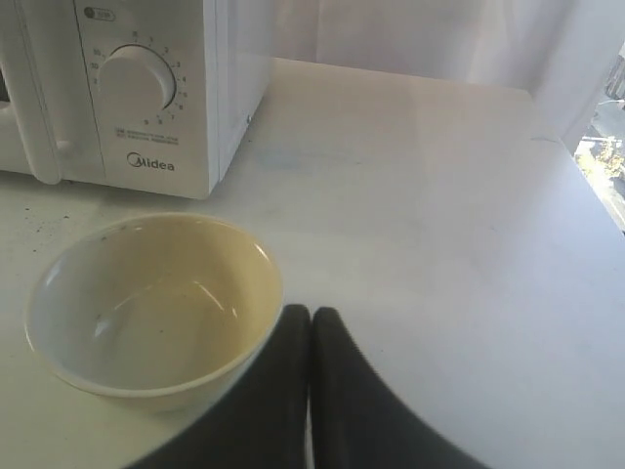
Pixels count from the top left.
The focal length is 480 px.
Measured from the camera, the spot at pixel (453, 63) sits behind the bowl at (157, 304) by 0.455 m.
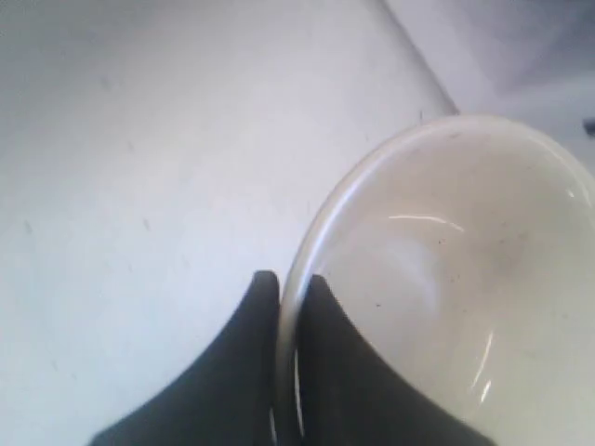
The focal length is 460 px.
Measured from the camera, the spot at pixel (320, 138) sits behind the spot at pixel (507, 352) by 0.115 m.
